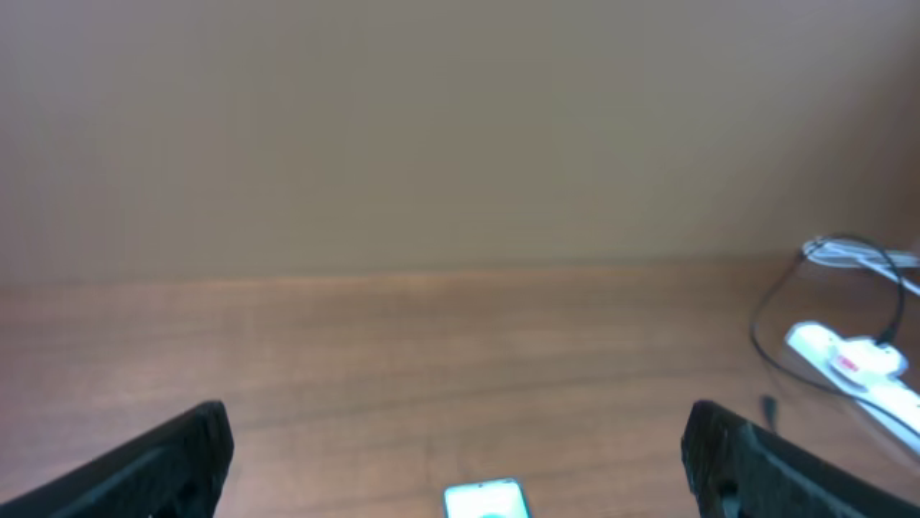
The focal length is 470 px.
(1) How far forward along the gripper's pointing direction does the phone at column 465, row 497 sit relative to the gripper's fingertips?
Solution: Roughly 20.0 cm.
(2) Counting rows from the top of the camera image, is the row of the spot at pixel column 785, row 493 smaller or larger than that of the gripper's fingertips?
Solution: Larger.
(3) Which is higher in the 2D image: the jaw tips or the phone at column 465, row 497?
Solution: The jaw tips.
